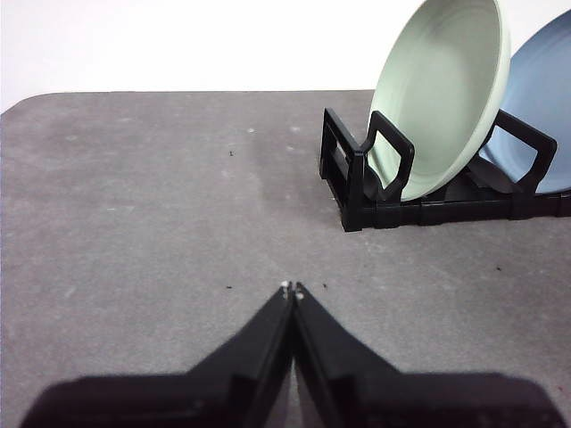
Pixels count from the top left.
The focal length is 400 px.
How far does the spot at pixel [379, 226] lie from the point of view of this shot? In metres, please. 0.377 m
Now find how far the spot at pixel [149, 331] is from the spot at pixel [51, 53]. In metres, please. 0.615 m
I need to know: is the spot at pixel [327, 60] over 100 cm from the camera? no
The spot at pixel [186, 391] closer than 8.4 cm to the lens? yes
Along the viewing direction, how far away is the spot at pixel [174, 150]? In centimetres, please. 50.9 cm
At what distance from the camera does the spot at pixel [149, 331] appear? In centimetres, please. 26.6 cm
